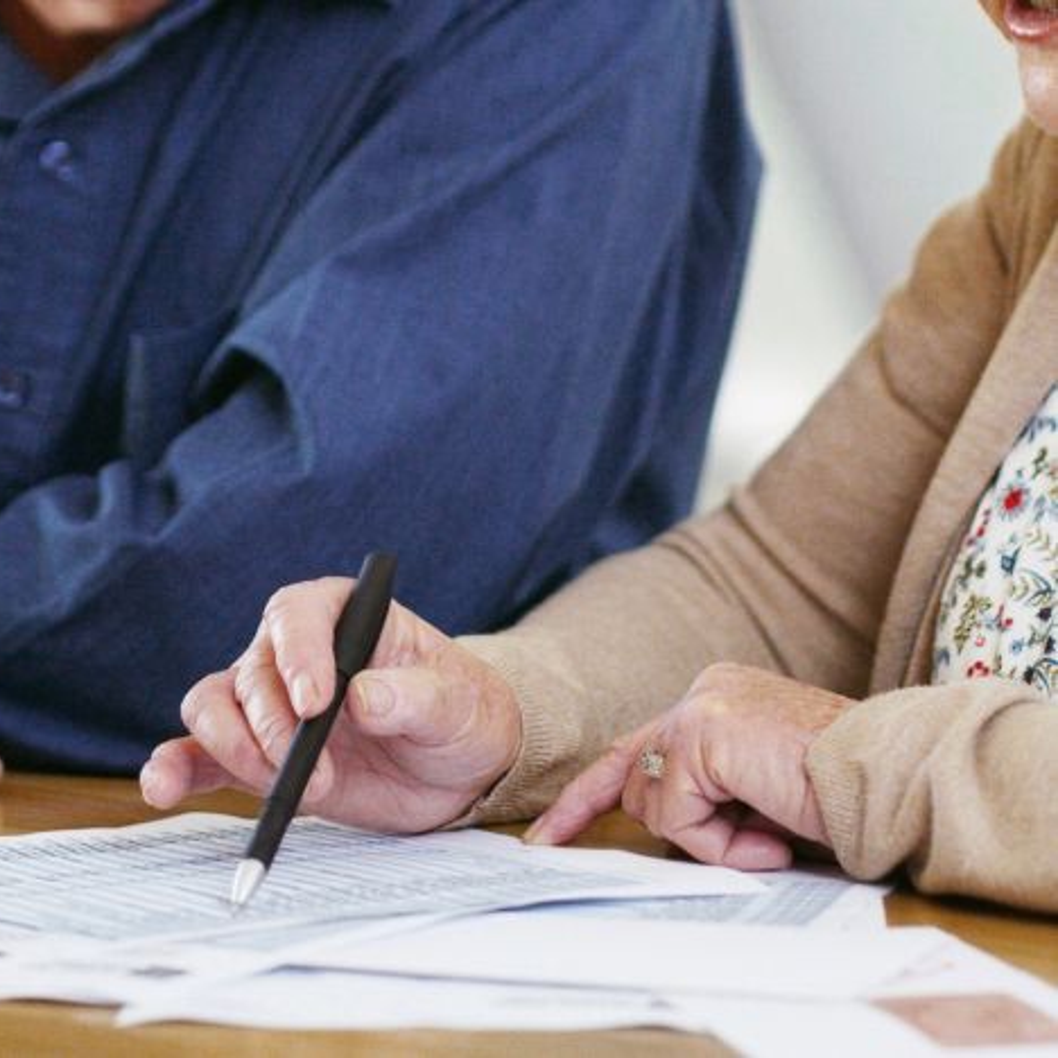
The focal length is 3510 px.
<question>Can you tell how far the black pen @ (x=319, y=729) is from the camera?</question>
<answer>approximately 104.4 cm</answer>
